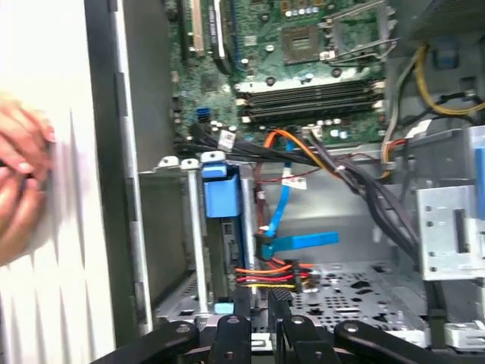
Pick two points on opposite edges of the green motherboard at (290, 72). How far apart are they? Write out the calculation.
Actual span ≈ 24.6 cm
Opposite edges: (172, 72), (383, 72)
Span in pixels = 383 - 172 = 211 px
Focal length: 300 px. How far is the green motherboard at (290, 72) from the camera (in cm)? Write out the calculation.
Depth = focal length · actual span / span in pixels = 300 · 24.6 / 211 = 35.0 cm
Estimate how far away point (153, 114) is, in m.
0.283
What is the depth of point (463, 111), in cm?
27.9
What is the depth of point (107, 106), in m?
0.213
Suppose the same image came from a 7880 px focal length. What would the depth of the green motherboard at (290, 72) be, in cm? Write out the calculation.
Depth = focal length · actual span / span in pixels = 7880 · 24.6 / 211 = 918.7 cm
